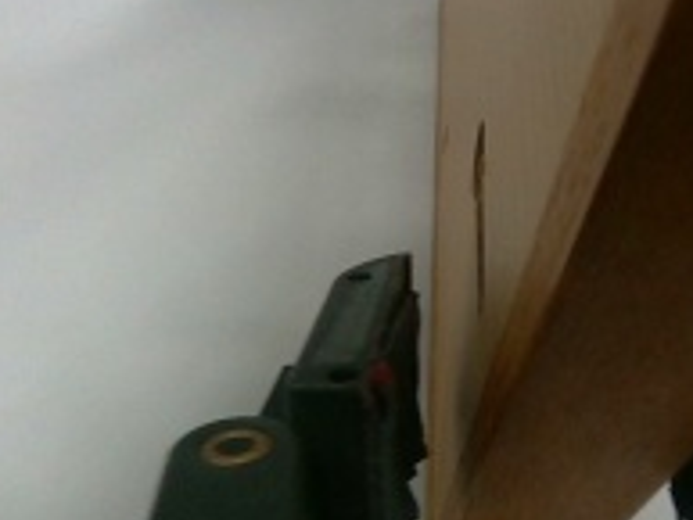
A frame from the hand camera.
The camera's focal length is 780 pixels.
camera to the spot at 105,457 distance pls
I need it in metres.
0.141
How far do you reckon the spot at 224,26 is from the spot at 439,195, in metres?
0.085
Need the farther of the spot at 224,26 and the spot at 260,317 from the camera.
spot at 224,26
